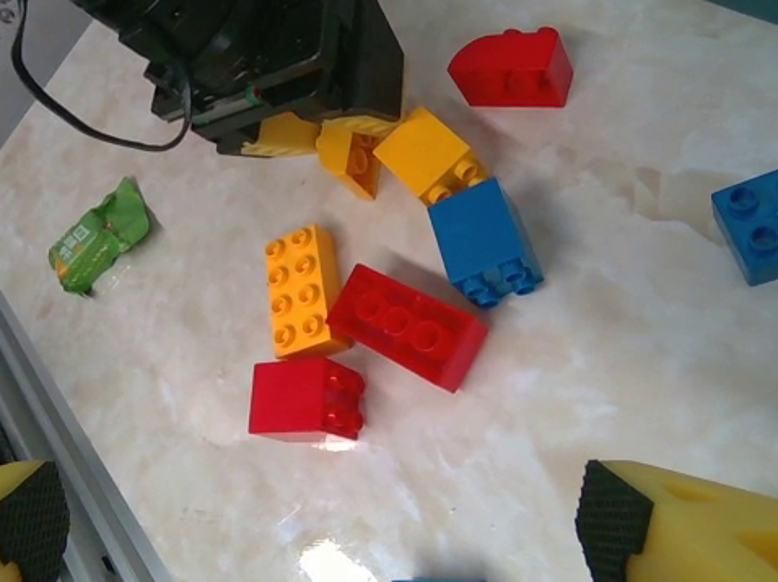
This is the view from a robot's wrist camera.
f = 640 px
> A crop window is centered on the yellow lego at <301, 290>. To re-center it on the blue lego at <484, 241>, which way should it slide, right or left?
right
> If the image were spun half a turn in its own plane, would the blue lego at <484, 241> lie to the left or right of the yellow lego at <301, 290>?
left
